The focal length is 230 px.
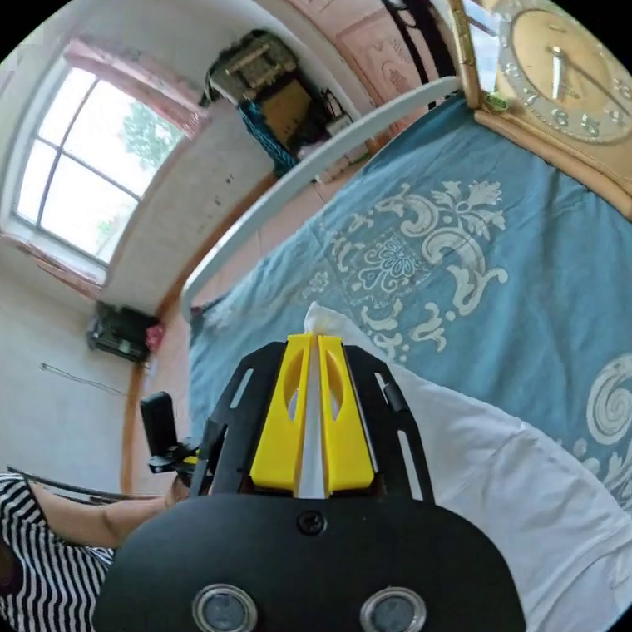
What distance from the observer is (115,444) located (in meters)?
2.581

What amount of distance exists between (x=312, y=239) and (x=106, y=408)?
175.57 inches

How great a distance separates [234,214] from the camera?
292.7cm

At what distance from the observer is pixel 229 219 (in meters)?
2.967

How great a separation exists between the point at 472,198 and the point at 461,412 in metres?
0.336

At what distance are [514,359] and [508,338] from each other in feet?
0.085

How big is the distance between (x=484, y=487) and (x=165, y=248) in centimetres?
384.4

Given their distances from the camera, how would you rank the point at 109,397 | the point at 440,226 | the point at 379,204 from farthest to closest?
the point at 109,397, the point at 379,204, the point at 440,226

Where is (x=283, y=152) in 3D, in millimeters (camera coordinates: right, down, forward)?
(-292, -1512, 1863)

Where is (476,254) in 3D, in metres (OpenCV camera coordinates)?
(0.227, -0.093, 0.283)

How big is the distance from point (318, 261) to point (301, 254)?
6.7 cm

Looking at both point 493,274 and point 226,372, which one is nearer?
point 493,274

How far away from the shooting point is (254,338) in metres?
0.507

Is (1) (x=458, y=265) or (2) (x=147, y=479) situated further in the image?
(2) (x=147, y=479)

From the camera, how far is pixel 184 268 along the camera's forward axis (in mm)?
3273

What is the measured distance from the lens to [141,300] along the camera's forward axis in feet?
11.058

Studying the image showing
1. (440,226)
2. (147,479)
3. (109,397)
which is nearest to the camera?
(440,226)

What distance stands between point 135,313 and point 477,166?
4.685 metres

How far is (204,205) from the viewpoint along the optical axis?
2.732 m

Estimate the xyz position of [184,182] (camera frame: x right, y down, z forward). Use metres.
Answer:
(-1.635, -1.724, 2.423)

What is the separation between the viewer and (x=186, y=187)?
248.1 centimetres

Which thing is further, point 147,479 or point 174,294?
point 174,294

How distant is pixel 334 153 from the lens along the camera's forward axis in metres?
0.446
